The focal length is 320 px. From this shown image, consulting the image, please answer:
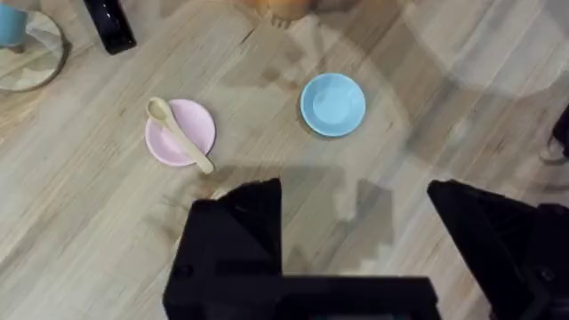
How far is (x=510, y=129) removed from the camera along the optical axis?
1.356 ft

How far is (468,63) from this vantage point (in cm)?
42.1

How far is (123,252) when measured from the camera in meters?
0.37

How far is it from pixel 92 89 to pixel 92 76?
1.7 cm

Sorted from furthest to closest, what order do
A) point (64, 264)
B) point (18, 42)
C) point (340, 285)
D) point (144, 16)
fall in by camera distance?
point (144, 16) > point (64, 264) > point (18, 42) > point (340, 285)

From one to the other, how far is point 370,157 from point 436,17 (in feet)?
0.69

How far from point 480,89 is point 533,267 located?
38.6cm

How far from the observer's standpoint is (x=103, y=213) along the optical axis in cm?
37.0

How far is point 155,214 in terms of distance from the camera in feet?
1.23

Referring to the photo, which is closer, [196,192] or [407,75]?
[196,192]

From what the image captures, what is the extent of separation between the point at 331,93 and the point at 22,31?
324 mm

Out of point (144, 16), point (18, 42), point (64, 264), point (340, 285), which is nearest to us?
point (340, 285)

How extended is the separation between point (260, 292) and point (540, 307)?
0.08 m

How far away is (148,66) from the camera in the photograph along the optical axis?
0.40 m

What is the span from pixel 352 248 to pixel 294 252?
0.07 m

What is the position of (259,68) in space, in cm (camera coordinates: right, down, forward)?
(-2.8, -11.8, 40.3)

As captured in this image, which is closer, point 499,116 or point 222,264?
point 222,264

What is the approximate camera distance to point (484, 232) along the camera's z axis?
0.12 m

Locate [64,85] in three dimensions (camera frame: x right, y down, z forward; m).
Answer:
(-0.259, -0.092, 0.385)

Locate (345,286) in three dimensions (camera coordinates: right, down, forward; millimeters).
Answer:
(18, 35, 93)

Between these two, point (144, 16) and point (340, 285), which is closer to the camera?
point (340, 285)

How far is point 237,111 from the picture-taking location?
39.4 centimetres

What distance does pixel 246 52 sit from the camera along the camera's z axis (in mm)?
404
